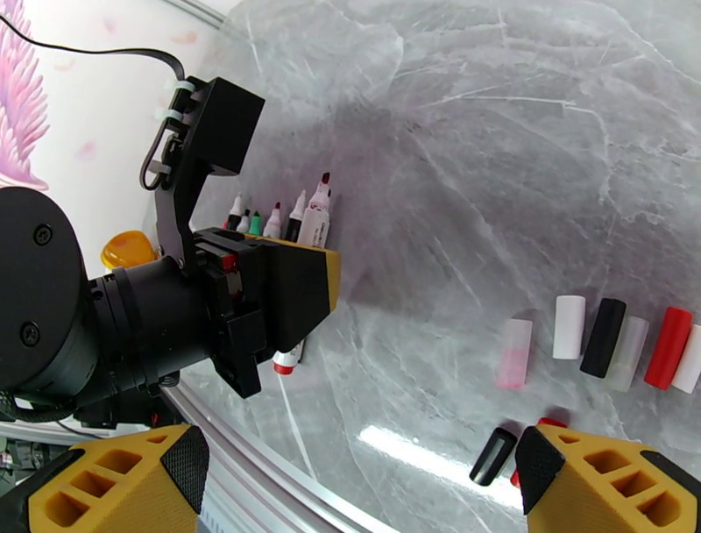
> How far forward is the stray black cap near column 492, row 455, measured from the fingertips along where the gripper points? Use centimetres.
Roughly 4.5 centimetres ahead of the tips.
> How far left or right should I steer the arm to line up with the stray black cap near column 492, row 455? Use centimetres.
About 6.7 centimetres right, I think.
